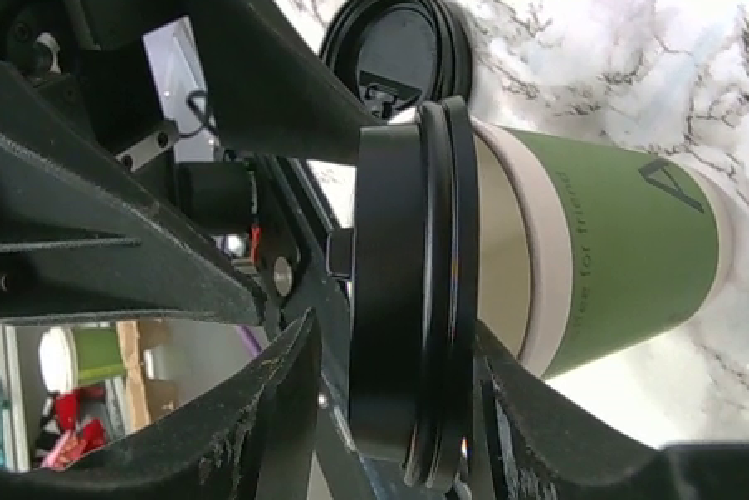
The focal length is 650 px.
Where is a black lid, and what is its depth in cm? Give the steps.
Pixel: (409, 248)
Opposite edges: (402, 125), (402, 462)
Apparent span = 462 - 125 = 337 px
Physical span ~ 7.4 cm
Distance from the camera = focal length * physical span / apparent span = 650 * 7.4 / 337 = 14.3 cm
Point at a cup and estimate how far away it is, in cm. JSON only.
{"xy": [605, 240], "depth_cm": 16.0}
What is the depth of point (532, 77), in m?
0.295
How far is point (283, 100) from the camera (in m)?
0.239
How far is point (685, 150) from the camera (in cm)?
23.5
